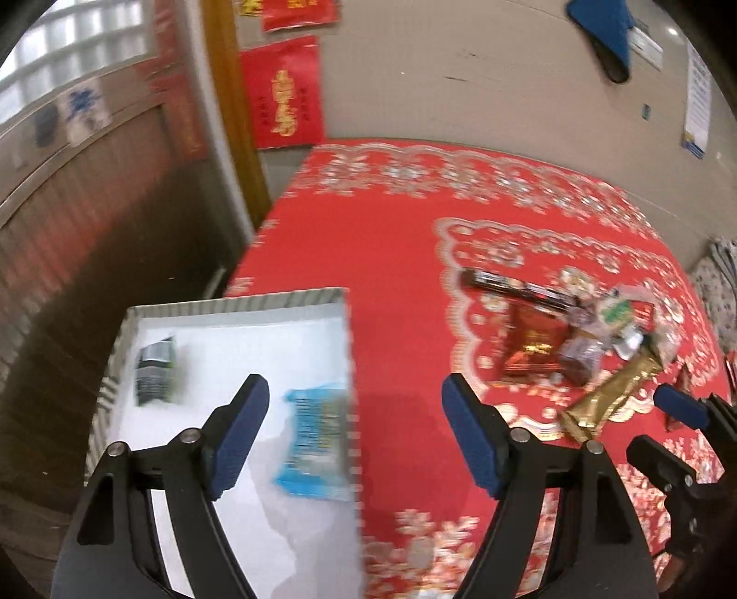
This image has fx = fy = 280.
Q1. What distance is the dark green-edged foil packet at pixel (156, 371) from the camera at? In inches, please. Tell me briefly.
A1. Approximately 7.5 inches.

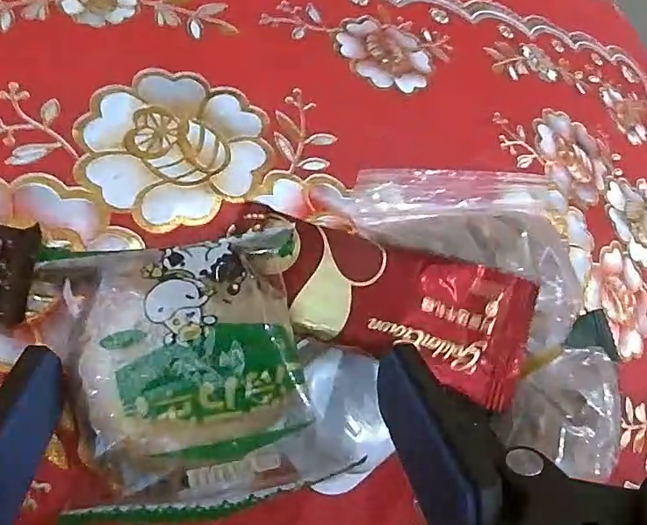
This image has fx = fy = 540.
Q2. What distance is the red foil packet at pixel (422, 320) from the camera at? In inches, please. Tell me briefly.
A2. Approximately 5.2 inches.

